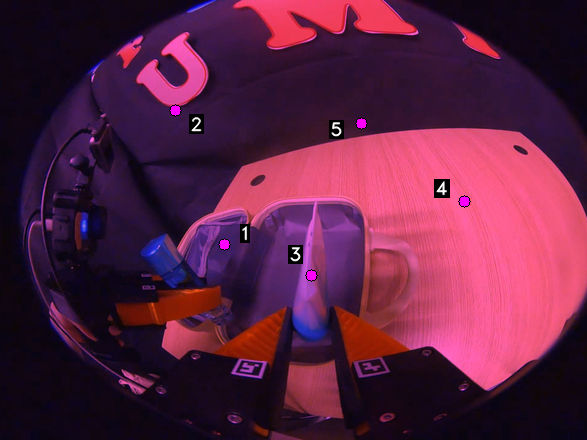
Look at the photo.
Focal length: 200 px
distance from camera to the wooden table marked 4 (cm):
27.5
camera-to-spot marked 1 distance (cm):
41.9
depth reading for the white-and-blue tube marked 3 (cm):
12.9
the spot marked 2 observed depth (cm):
45.0
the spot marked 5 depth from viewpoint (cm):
47.6
